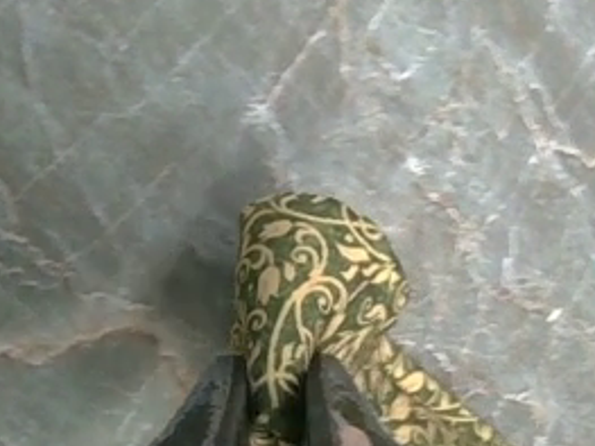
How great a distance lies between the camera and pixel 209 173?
168 millimetres

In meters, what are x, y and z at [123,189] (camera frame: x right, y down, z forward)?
(-0.028, -0.005, 0.159)

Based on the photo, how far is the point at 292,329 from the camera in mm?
146

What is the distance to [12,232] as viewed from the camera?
148 mm

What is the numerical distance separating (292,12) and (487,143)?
5.8 centimetres

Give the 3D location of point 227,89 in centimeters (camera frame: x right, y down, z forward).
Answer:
(-1.2, -2.3, 16.8)

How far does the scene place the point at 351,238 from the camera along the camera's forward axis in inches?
6.01

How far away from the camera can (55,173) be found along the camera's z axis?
0.15 meters

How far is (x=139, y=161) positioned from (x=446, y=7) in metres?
0.07

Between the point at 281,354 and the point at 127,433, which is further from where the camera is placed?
the point at 127,433

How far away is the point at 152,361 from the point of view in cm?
16.7

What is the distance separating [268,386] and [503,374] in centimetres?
9.7

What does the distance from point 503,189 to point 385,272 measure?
0.07 m

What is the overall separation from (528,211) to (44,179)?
0.12m

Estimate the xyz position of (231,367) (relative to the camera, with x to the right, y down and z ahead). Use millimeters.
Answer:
(-10, 21, 140)

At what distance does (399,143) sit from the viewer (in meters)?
0.19

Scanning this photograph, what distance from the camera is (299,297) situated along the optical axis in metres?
0.15

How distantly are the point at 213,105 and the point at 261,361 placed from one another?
0.05m

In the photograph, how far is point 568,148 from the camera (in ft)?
0.74
